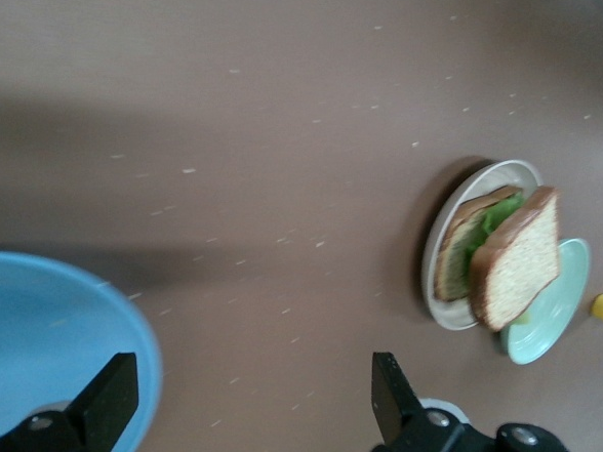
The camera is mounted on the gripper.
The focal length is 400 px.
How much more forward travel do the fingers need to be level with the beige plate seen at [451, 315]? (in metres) 0.286m
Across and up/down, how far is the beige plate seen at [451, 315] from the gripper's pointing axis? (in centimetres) right: 20.7cm / down: 8.4cm
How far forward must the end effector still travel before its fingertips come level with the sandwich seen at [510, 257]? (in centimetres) 20.5cm
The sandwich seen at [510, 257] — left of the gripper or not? no
